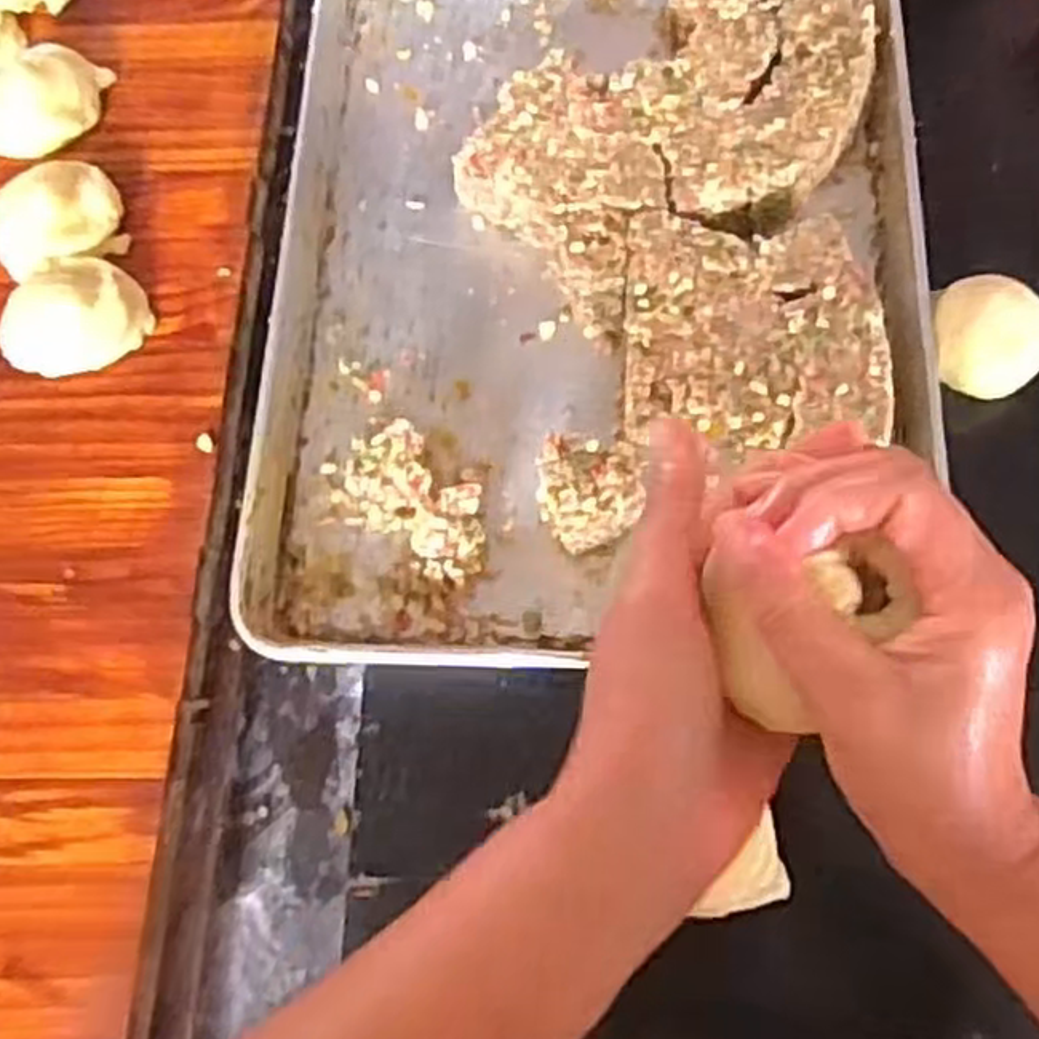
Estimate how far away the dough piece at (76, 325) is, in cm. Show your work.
Opposite edges: (0, 321), (156, 321)
Physical size ≈ 9.7 cm
Size in the image = 156 - 0 = 156 px
Focal length ≈ 1090 px
Depth = focal length · physical size / size in the image = 1090 · 9.7 / 156 = 67.8 cm
